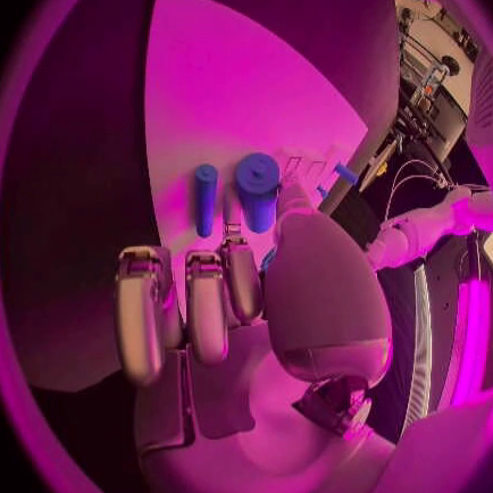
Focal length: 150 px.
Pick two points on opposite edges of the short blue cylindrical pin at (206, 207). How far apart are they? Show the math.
Physical size: about 5.1 cm
Edge pixels: (206, 164), (206, 236)
Size in the image = 236 - 164 = 72 px
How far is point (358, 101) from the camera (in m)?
0.166
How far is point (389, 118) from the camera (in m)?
0.360
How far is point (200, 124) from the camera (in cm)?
7.4
